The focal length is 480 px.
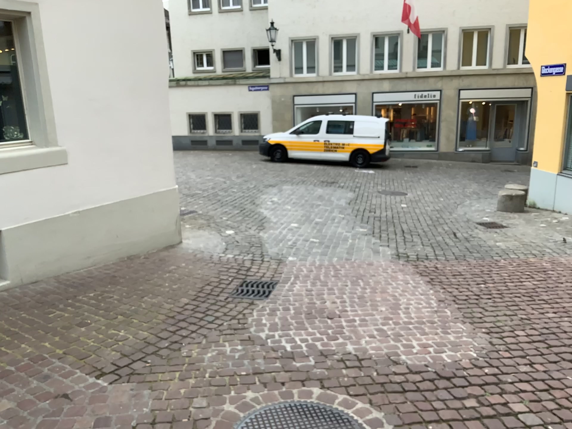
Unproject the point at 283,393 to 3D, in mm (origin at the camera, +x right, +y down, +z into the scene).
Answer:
(16, 1060, 2844)

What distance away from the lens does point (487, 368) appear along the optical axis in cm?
316

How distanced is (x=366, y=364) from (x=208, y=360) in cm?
107

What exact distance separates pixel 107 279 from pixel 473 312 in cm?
355

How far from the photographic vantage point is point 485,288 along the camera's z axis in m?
4.88

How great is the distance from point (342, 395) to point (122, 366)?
56.6 inches

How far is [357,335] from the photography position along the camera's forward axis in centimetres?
369

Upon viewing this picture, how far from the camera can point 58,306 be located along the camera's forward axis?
4.15 m

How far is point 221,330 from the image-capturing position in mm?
3744

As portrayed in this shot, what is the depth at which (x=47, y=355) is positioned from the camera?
3268 millimetres

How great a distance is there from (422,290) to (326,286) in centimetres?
96

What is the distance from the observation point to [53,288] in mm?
4633

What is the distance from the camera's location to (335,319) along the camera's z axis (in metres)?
3.99

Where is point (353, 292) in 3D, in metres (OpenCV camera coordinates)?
(0.70, 0.76, 4.67)

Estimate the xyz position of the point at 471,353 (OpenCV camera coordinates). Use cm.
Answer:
(135, 98, 339)

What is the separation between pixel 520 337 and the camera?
144 inches

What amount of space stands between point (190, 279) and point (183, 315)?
3.15 ft

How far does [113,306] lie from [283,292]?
1.56 metres
